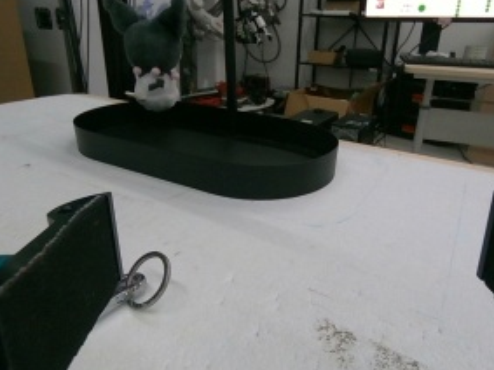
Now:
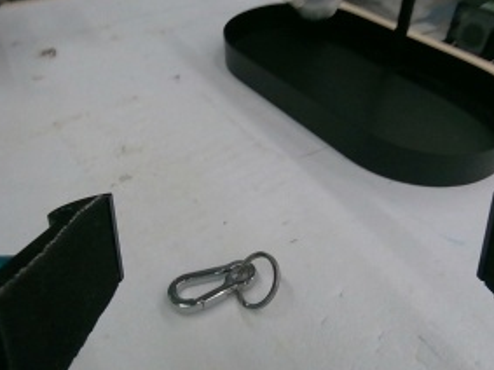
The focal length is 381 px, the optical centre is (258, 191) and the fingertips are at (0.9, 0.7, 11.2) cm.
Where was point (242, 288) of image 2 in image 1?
[132, 295]
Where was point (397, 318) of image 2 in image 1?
[286, 282]
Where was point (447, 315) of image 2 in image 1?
[326, 270]
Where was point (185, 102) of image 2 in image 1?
[40, 180]
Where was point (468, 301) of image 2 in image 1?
[338, 257]
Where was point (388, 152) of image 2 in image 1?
[244, 174]
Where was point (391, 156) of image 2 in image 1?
[248, 177]
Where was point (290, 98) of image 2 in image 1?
[149, 157]
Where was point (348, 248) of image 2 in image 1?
[229, 248]
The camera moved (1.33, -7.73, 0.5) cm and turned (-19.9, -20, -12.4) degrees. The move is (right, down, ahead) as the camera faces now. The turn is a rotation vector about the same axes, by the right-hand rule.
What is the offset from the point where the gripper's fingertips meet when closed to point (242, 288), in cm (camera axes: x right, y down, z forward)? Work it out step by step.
Match in image 1: (132, 295)
Lens distortion: small
Without the rotation = (132, 295) rotated by (19.9, 20, 12.4) degrees = (267, 145)
Parallax in y = 145 − 288 = -143 px
Pixels from centre = 145 − 191 = -46 px
Depth = (focal length × move down − pixels from centre × move ahead) / parallax = (381 × (-7.73) − (-46) × 0.5) / (-143) = (-2945.13 − (-23)) / (-143) = -2922.13 / (-143) = 20.4 cm
Right of the camera = (x − centre x) × depth / focal length = (242 − 258) × 20.4 / 381 = -0.9 cm
Down from the camera = (y − centre y) × depth / focal length = (288 − 191) × 20.4 / 381 = 5.2 cm
Offset = (right, down, depth) − fingertips = (-0.9, 5.2, 20.4) − (0.9, 0.7, 11.2) = (-1.8, 4.5, 9.2) cm
Between the fingers? no
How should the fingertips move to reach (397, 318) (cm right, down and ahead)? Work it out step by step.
Match in image 1: (286, 282)
Lens distortion: small
Without the rotation = (286, 282) rotated by (19.9, 20, 12.4) degrees = (419, 169)
Parallax in y = 169 − 318 = -149 px
Pixels from centre = 169 − 191 = -22 px
Depth = (focal length × move down − pixels from centre × move ahead) / parallax = (381 × (-7.73) − (-22) × 0.5) / (-149) = (-2945.13 − (-11)) / (-149) = -2934.13 / (-149) = 19.7 cm
Right of the camera = (x − centre x) × depth / focal length = (397 − 258) × 19.7 / 381 = 7.2 cm
Down from the camera = (y − centre y) × depth / focal length = (318 − 191) × 19.7 / 381 = 6.6 cm
Offset = (right, down, depth) − fingertips = (7.2, 6.6, 19.7) − (0.9, 0.7, 11.2) = (6.3, 5.9, 8.5) cm
Between the fingers? no
